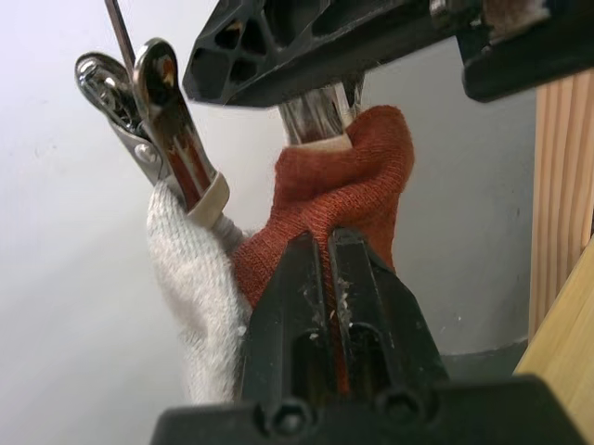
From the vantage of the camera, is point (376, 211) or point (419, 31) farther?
point (376, 211)

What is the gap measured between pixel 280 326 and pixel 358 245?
0.033 m

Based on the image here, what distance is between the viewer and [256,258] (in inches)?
4.02

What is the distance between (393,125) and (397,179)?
0.020 m

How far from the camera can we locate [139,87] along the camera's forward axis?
85 mm

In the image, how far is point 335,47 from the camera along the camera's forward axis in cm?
7.1

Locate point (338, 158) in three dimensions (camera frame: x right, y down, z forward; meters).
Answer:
(0.011, -0.018, 0.105)

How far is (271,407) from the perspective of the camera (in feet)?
0.178

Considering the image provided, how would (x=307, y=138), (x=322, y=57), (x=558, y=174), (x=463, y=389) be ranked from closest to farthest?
(x=463, y=389)
(x=322, y=57)
(x=307, y=138)
(x=558, y=174)

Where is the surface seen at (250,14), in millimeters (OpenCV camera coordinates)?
(-11, -46, 81)

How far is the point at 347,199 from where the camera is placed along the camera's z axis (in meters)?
0.106

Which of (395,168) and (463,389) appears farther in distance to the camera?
(395,168)

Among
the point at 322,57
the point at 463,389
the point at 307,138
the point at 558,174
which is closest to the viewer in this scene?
the point at 463,389

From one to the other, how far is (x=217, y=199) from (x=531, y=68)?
8.8 centimetres

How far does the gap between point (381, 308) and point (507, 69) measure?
0.057 m

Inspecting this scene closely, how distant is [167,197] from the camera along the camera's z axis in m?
0.103

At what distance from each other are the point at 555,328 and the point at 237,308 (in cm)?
31.7

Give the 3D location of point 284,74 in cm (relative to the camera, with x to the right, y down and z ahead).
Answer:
(-0.4, -3.3, 8.3)

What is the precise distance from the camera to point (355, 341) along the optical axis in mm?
65

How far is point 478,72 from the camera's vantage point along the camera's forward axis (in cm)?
7.7

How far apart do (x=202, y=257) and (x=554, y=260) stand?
1.180ft

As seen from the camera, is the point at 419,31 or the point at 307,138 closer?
the point at 419,31

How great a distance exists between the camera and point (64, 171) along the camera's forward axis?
2.195 ft
